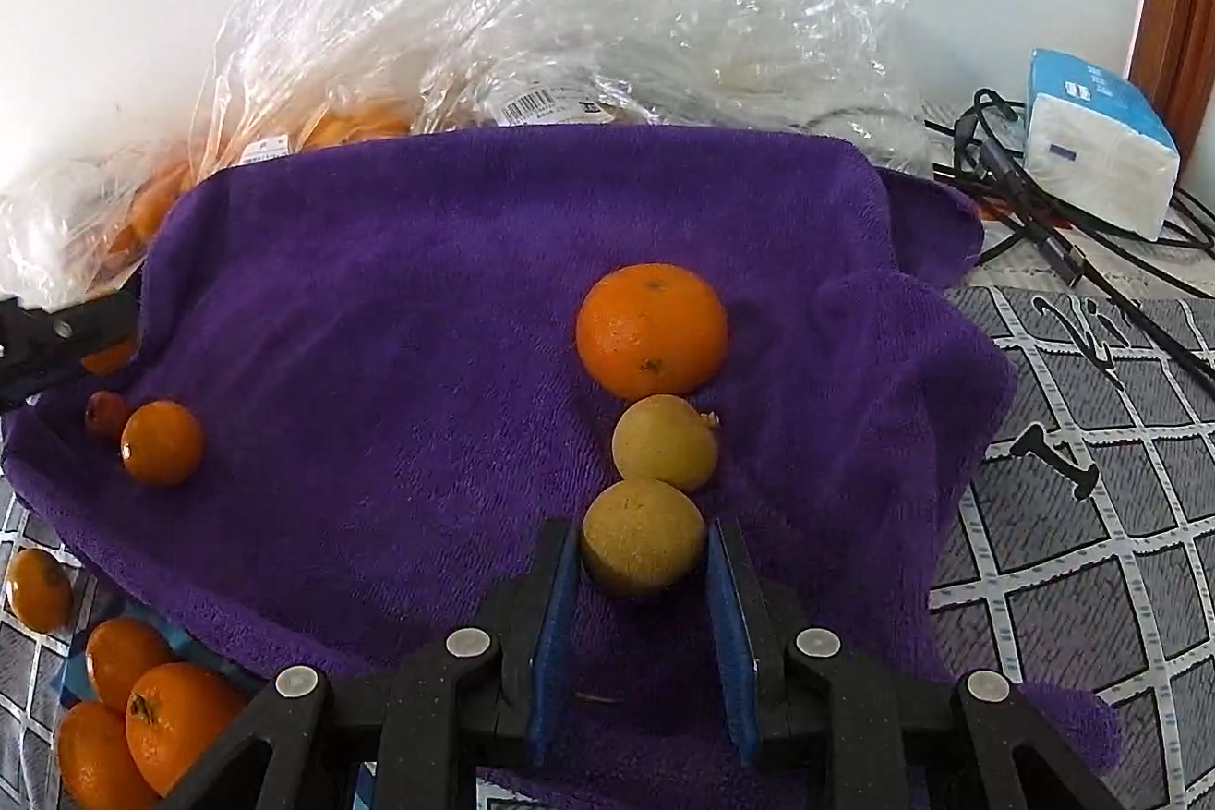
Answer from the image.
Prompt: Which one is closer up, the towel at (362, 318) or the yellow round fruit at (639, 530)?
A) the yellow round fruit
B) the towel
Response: A

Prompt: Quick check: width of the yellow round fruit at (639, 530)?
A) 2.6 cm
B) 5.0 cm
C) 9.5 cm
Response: A

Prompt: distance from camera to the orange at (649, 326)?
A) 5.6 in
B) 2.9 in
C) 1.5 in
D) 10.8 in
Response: A

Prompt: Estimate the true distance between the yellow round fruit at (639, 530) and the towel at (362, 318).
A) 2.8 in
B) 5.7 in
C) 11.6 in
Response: B

